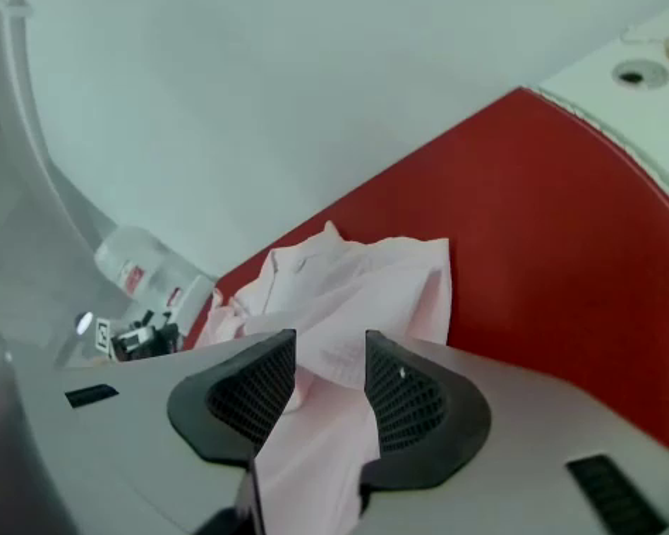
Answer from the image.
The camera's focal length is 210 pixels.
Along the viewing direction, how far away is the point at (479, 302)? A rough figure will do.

Depth: 0.14 m.

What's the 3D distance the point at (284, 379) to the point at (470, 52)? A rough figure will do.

About 0.38 m apart.

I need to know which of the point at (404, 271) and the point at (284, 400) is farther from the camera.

My answer is the point at (404, 271).

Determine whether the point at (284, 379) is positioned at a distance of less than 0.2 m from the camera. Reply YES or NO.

YES

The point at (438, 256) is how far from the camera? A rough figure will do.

The camera is 0.16 m from the point at (438, 256).

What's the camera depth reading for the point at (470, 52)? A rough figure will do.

It's roughly 0.16 m from the lens.

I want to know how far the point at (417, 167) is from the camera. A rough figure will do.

It's roughly 0.27 m from the lens.

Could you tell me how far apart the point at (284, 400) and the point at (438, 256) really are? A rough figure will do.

The distance is about 0.15 m.

